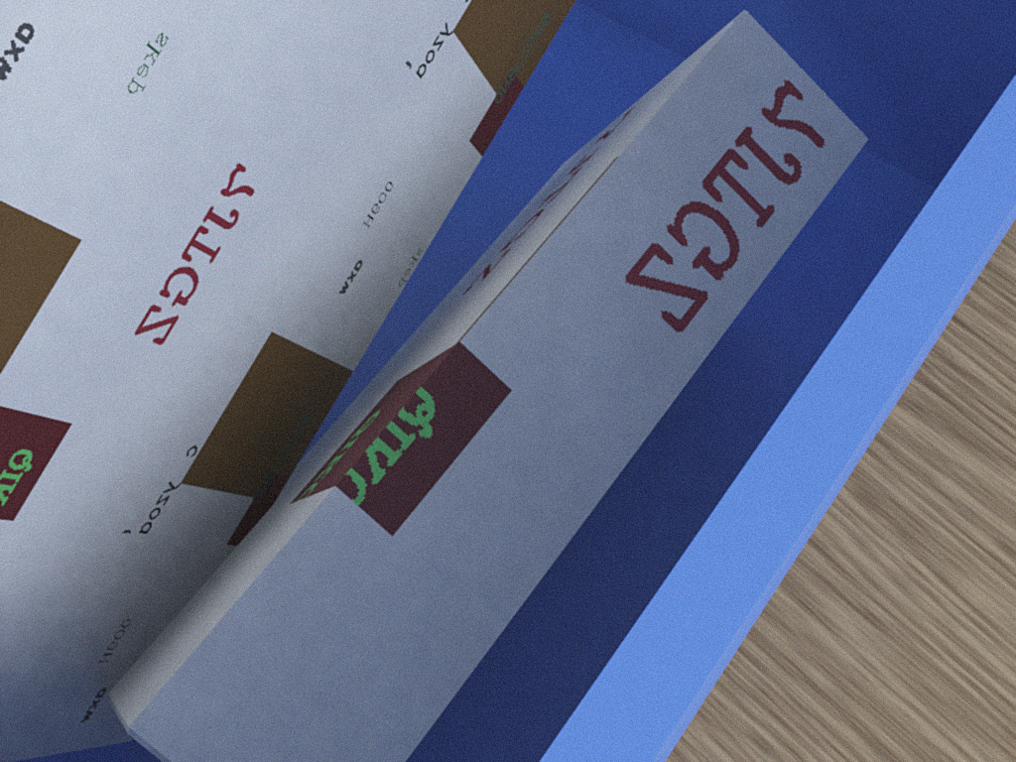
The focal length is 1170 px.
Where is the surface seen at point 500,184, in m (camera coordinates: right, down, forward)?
(-0.002, -0.055, 0.328)

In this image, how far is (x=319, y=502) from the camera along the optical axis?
0.18 meters

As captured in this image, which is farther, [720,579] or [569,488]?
[569,488]

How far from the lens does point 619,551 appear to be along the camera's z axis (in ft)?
0.91

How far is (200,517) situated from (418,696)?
63mm

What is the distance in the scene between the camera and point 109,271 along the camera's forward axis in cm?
16.6

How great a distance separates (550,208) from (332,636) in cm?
10.5

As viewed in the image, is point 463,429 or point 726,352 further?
point 726,352

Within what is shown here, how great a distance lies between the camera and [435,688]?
18.4 centimetres

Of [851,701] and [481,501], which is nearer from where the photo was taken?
[481,501]

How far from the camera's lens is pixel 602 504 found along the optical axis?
283mm

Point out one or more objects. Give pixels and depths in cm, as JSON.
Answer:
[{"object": "box", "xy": [495, 427], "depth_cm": 19.5}]

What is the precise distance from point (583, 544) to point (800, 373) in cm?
7.3

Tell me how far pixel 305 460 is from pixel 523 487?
0.269 feet

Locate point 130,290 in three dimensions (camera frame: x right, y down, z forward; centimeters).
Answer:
(-5.6, -1.3, 17.2)

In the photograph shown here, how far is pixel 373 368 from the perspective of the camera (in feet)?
0.99

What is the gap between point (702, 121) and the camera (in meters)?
0.22

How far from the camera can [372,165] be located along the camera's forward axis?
21.1 centimetres
